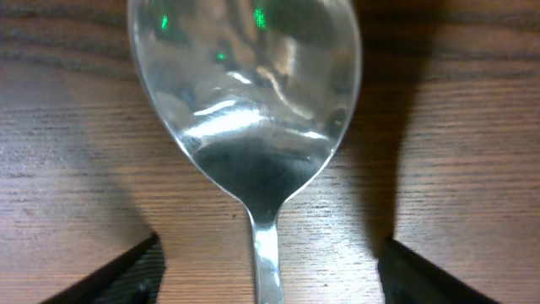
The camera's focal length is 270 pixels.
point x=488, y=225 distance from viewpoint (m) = 0.088
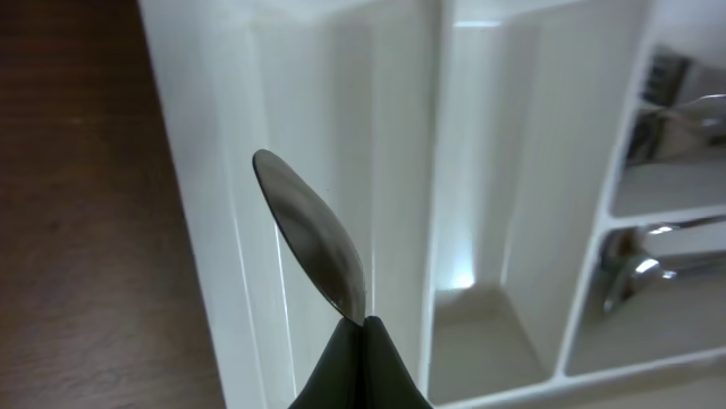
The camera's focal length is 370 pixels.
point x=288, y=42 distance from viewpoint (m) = 0.155
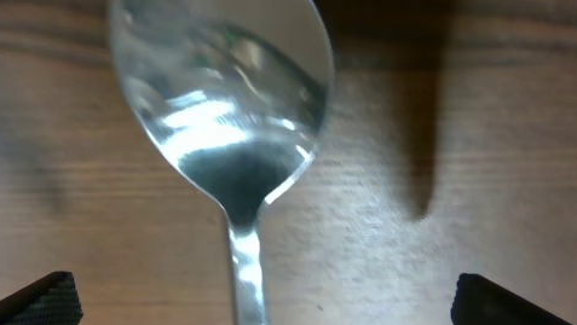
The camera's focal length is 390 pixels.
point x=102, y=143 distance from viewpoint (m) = 0.094
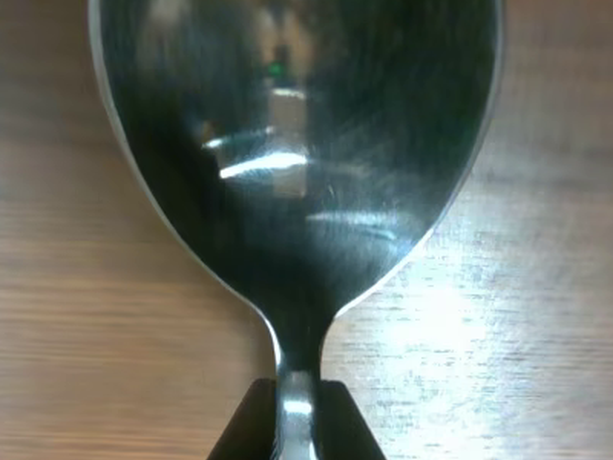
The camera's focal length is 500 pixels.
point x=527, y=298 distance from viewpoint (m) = 0.098
